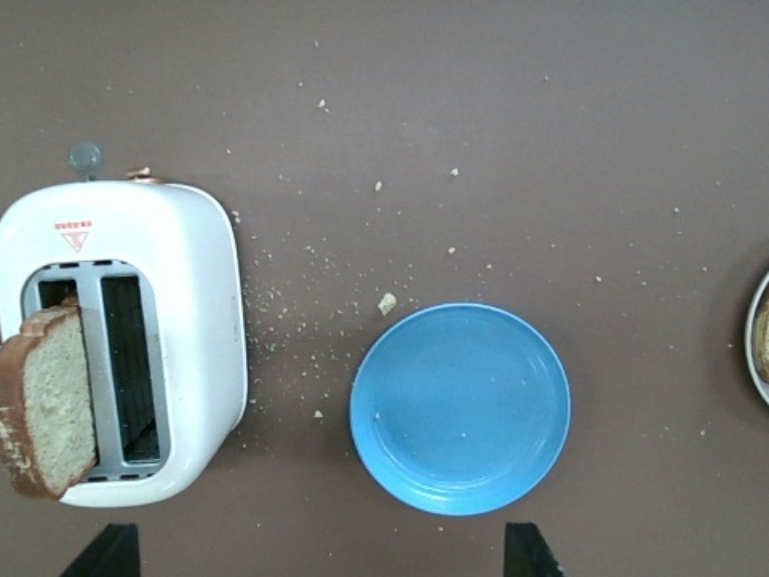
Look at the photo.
the toaster seen at [143, 248] left-right relation to gripper: Left.
the blue plate seen at [459, 395] horizontal side vs hand: Right.
range to the toast slice seen at [43, 419] from gripper tips: 258 mm.
the toaster seen at [143, 248] range from camera: 396 mm.
the toaster seen at [143, 248] up/down offset (gripper frame): Up by 76 mm.
